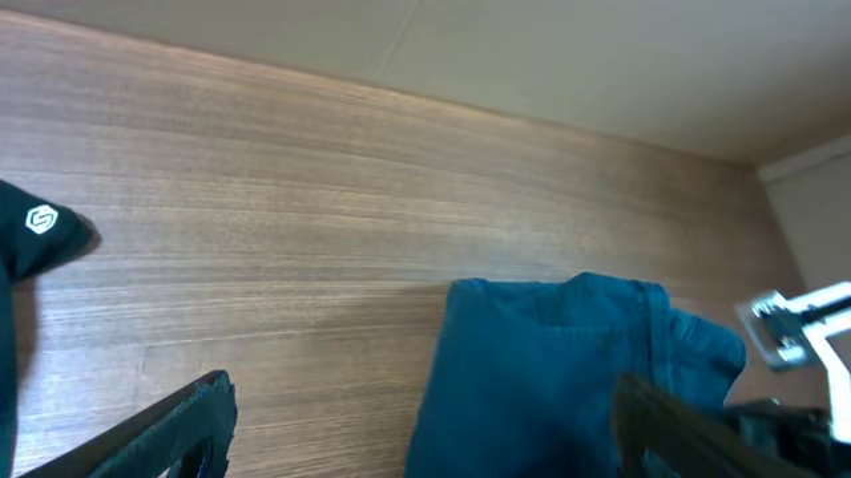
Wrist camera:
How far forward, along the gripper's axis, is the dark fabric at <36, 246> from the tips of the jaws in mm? The dark fabric at <36, 246>: 189 mm.
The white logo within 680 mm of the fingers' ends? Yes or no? yes
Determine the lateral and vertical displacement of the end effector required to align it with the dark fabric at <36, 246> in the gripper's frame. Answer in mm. Shift 268 mm to the left and 61 mm down.
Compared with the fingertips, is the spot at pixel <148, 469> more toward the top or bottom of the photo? The spot at pixel <148, 469> is nearer the bottom of the photo than the fingertips.
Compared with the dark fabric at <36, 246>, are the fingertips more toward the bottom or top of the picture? The fingertips are nearer the bottom of the picture than the dark fabric at <36, 246>.
